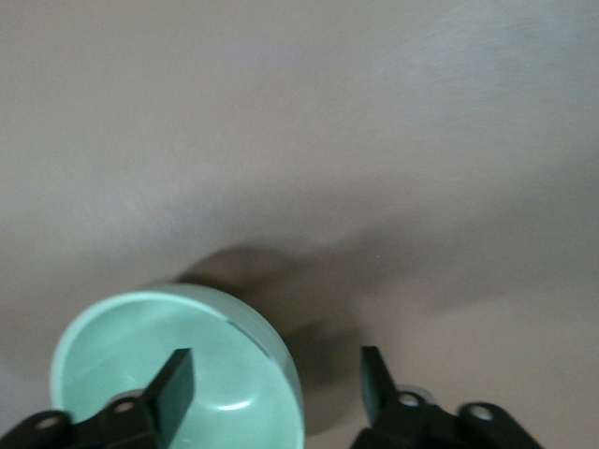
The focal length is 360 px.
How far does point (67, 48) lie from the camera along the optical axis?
0.624 feet

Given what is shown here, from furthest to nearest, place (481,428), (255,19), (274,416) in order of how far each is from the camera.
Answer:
(274,416) > (255,19) > (481,428)

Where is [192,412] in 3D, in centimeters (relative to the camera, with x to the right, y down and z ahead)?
(-6.5, 11.1, 21.3)

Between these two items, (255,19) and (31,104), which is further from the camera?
(31,104)

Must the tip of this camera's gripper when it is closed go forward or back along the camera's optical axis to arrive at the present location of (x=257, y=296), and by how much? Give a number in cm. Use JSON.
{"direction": "forward", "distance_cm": 4.4}

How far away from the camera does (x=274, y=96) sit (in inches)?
7.22

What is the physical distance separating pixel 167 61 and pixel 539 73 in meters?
0.180

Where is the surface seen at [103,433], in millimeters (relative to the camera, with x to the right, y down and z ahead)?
(-55, 58, 100)

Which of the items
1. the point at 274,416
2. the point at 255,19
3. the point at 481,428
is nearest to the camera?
the point at 481,428

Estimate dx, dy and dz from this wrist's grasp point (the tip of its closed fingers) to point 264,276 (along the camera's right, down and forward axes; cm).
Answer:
(-1.0, -3.1, 4.1)

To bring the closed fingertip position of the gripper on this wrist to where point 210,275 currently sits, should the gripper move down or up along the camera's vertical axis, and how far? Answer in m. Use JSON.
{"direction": "up", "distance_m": 0.031}

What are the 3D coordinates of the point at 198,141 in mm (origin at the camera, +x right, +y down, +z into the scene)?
(-55, -45, 193)

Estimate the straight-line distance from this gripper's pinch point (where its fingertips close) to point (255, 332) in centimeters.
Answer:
1.5

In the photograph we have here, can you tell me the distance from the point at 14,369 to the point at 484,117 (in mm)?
330

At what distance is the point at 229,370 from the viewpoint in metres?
0.208

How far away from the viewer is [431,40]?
16.7cm

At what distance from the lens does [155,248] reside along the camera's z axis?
20.9 cm

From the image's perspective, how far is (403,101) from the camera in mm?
175

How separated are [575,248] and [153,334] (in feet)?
0.738

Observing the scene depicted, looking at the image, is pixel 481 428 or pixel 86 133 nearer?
pixel 481 428

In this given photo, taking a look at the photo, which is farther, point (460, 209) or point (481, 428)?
point (460, 209)

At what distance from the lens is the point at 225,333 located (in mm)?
203

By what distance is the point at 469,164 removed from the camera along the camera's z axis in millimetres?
176

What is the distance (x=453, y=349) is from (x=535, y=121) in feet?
0.405

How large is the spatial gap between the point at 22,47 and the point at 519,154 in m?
0.263

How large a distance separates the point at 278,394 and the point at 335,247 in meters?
0.087

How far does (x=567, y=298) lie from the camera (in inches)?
7.18
